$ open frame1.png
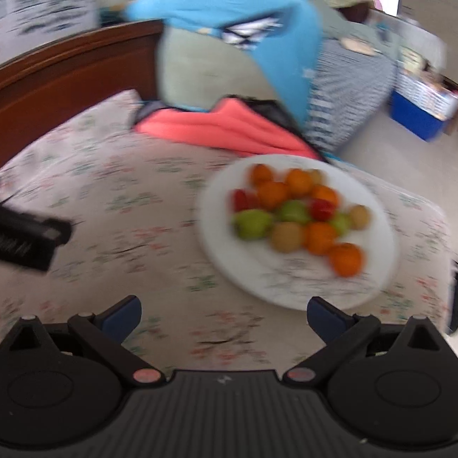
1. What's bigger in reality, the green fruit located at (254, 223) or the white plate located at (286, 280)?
the white plate
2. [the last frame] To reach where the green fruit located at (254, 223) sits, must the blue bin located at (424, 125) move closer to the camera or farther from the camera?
closer
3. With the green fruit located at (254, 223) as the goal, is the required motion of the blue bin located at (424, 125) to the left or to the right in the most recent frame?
left
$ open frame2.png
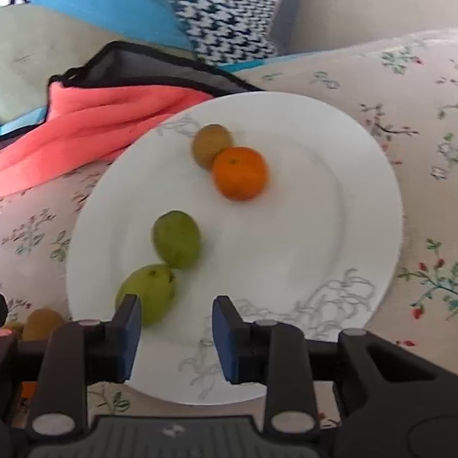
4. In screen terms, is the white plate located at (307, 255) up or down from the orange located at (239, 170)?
down
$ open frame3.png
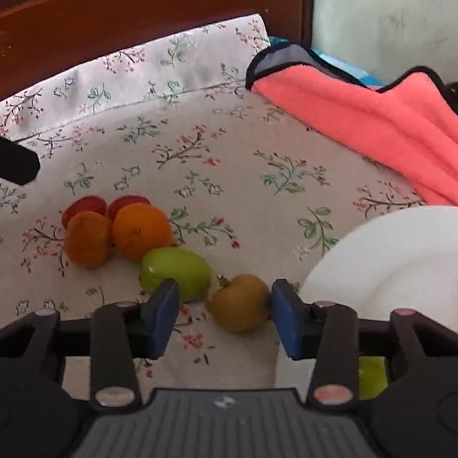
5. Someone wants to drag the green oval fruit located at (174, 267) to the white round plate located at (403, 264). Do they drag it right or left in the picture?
right
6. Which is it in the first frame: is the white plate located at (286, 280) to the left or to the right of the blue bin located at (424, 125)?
left
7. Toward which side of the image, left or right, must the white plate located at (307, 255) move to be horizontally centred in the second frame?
left
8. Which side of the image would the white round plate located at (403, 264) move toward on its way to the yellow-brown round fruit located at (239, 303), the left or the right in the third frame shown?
left
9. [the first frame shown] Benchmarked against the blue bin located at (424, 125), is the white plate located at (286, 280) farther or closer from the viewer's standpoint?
closer
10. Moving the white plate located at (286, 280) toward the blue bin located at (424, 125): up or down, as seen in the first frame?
up
